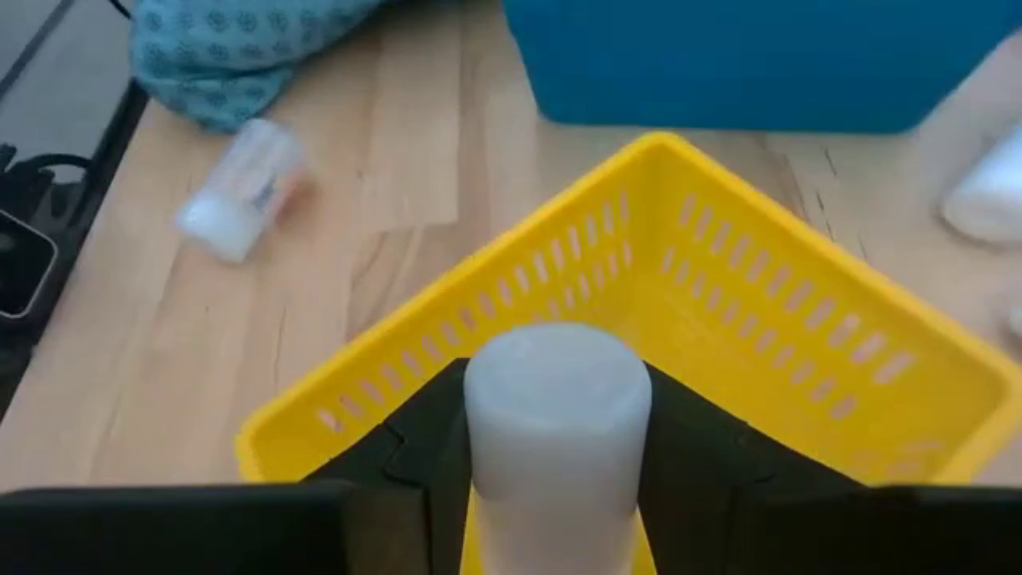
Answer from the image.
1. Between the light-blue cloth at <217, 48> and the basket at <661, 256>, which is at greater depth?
light-blue cloth
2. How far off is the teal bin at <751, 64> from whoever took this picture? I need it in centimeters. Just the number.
19.7
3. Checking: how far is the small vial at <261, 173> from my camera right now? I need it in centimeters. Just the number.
22.9
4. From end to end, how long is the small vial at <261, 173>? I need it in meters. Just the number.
0.062
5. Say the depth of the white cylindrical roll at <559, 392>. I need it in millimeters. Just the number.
85
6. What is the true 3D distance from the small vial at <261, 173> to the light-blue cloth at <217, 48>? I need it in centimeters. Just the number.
8.2
